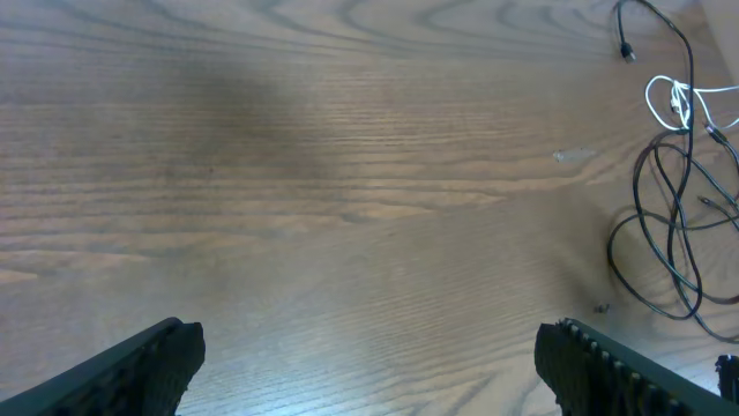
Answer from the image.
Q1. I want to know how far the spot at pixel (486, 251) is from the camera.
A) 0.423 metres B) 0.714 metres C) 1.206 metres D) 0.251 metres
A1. A

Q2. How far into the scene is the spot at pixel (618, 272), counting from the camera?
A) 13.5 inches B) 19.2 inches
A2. B

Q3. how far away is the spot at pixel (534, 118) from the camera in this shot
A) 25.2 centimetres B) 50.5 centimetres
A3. B

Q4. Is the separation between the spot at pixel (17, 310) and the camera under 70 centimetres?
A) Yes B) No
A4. A

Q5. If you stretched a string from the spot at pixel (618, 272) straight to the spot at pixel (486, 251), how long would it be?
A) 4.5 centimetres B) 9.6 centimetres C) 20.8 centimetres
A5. C

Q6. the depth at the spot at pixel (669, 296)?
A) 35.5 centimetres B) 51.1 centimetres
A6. B

